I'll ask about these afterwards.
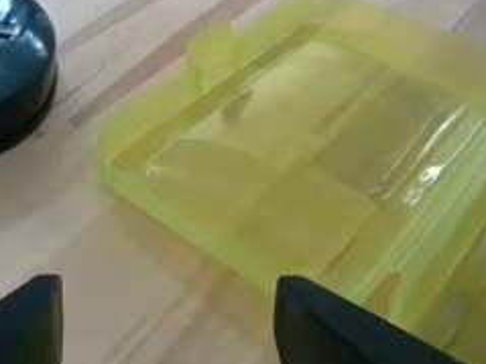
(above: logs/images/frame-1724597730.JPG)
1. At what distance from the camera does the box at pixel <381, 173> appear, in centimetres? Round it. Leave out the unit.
35
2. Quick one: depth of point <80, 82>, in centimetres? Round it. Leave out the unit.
34
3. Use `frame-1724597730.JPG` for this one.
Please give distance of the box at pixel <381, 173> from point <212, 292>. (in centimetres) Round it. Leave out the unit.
12
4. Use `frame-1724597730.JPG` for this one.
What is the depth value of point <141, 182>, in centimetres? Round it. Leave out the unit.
30
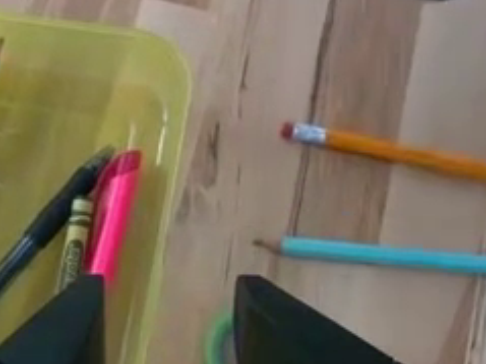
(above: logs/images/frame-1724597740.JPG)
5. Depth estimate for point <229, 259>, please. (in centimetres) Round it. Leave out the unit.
29
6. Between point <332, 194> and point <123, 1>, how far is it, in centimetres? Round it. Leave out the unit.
14
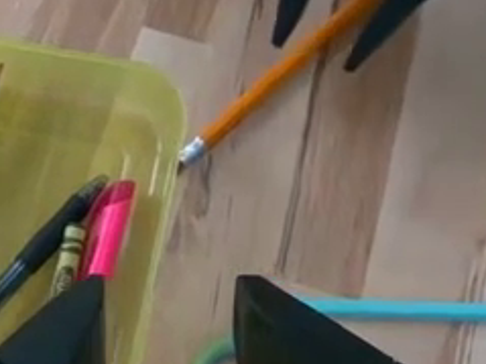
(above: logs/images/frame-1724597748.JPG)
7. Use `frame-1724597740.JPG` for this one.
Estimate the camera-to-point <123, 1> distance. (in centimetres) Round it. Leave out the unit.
32
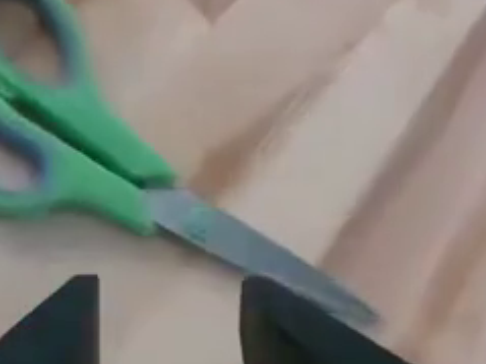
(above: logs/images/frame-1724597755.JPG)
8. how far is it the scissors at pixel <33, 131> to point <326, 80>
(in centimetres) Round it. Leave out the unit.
13
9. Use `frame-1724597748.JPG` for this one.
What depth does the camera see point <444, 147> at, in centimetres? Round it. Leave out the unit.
33
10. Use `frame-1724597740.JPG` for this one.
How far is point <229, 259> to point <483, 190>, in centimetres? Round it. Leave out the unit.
12
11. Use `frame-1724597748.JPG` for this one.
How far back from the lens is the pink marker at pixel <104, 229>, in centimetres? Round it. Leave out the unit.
28
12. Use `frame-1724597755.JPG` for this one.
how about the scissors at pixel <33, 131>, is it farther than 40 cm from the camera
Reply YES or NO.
NO
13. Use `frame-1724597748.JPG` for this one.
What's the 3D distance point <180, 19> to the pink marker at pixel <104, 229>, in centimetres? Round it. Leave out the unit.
12
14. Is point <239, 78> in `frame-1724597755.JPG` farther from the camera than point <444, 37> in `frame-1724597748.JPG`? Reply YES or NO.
NO
